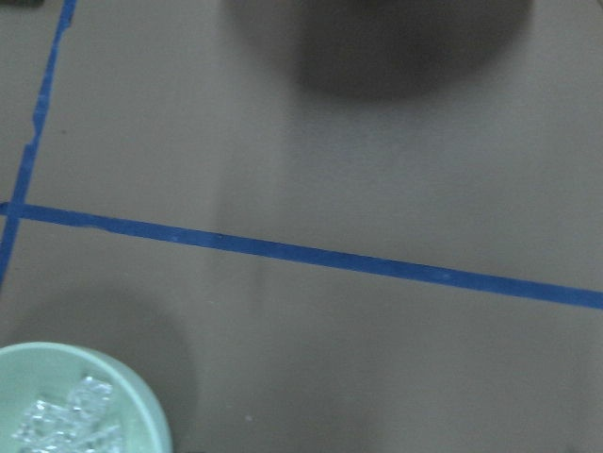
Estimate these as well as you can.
Camera distance of pixel 3,281?
0.284 m
distance from camera to pixel 295,286?
0.269 m
Does the gap between the lens and pixel 64,164 exceed 0.4 m? Write 1 for yes and 0 for no.
0
Does the gap between the lens and pixel 473,190 exceed 0.5 m? Write 1 for yes and 0 for no.
0
For the log: distance between pixel 207,380 and pixel 476,397?
0.160 m
What's the distance from my viewpoint to pixel 9,47?
0.306 m
